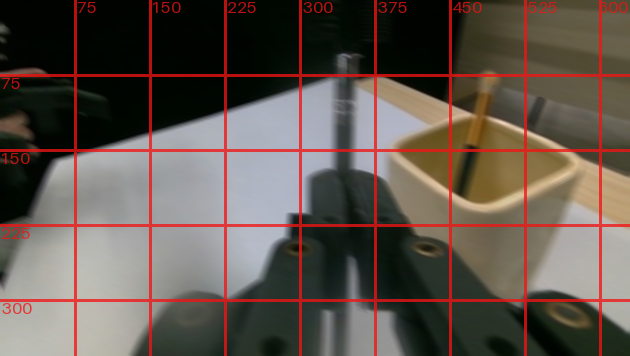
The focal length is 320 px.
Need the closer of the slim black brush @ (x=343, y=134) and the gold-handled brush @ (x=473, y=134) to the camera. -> The slim black brush.
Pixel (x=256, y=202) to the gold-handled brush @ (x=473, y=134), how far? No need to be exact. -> 22 cm.
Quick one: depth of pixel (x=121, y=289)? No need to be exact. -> 28 cm.
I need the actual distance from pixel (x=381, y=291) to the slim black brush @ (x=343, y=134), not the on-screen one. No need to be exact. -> 5 cm.
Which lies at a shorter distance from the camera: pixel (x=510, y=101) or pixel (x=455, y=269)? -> Pixel (x=455, y=269).
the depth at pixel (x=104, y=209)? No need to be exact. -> 37 cm.
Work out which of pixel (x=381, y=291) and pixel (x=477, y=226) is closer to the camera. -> Pixel (x=381, y=291).
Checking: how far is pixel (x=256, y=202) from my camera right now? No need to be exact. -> 35 cm.
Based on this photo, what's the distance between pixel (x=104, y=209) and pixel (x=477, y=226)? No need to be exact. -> 39 cm.
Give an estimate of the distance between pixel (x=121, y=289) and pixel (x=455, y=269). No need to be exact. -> 30 cm.
